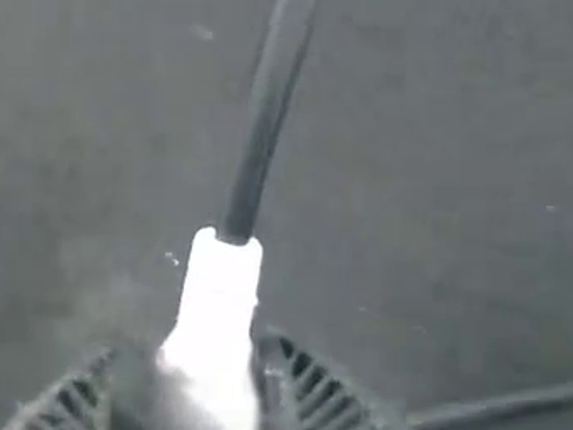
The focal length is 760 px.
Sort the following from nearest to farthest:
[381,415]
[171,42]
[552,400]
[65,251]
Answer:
[381,415], [552,400], [65,251], [171,42]

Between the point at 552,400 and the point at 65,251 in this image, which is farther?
the point at 65,251

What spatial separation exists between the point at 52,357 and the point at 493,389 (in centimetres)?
13.1

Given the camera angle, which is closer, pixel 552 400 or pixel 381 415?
pixel 381 415

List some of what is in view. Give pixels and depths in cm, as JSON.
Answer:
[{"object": "small white two-prong plug", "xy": [216, 303], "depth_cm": 12.3}]

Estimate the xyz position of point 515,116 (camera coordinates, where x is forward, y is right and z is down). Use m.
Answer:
(0.258, 0.075, -0.032)

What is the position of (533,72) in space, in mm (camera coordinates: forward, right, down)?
(265, 83, -47)

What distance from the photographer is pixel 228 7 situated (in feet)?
0.914

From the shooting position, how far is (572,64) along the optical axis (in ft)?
0.872

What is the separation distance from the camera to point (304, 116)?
0.852ft

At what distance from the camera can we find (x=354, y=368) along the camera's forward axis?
22.3 cm

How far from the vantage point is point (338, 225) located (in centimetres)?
24.3

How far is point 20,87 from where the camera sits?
0.265m

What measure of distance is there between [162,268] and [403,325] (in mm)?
76

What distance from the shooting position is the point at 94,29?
10.85 inches

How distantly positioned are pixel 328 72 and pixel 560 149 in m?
0.080

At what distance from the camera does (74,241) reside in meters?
0.241
